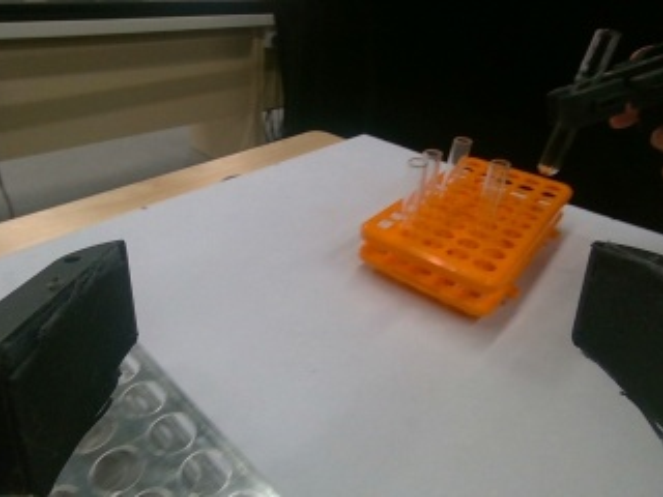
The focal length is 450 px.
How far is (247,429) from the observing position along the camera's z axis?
0.266 m

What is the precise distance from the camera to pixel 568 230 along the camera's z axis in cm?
51.9

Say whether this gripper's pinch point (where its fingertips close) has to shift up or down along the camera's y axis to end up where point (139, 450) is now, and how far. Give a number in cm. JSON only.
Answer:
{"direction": "down", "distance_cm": 7.3}

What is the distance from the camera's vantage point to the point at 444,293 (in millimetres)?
370

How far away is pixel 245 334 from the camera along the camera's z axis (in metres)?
0.334

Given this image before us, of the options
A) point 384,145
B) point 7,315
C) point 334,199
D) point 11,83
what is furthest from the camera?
point 11,83

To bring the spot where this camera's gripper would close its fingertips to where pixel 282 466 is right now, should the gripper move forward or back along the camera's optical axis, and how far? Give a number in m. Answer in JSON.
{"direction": "forward", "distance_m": 0.136}

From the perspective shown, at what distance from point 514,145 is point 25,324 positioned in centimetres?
126.1

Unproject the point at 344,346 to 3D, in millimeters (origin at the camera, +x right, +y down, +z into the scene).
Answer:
(10, 73, 334)

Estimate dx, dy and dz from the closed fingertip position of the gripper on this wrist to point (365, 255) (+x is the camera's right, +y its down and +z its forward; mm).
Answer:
(26, 0, 292)

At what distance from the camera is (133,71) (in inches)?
59.56

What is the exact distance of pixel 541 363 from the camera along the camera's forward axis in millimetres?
340

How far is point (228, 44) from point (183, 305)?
1.645 metres

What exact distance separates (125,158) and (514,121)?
1813 mm

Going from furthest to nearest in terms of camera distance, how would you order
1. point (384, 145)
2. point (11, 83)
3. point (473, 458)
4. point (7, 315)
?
point (11, 83) → point (384, 145) → point (473, 458) → point (7, 315)

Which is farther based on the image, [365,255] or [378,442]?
[365,255]

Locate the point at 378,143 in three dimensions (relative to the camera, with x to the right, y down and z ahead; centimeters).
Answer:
(7.2, -16.5, 71.3)

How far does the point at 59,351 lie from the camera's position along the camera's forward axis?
0.063 meters

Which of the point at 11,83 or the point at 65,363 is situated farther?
the point at 11,83

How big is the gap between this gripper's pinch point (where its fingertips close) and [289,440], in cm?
18.6

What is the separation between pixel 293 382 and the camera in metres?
0.300

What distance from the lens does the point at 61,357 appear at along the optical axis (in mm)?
63

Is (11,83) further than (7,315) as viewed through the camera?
Yes

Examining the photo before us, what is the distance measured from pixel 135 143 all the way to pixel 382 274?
2.293 m

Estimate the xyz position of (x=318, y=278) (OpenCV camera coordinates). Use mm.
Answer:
(-13, 27, 402)

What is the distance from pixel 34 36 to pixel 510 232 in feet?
4.779

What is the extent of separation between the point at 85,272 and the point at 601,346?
9.5cm
